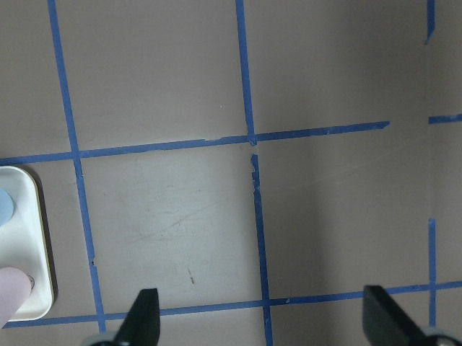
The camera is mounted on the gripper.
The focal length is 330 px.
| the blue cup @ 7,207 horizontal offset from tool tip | left 317 millimetres |
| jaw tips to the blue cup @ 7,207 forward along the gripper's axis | 285 millimetres |
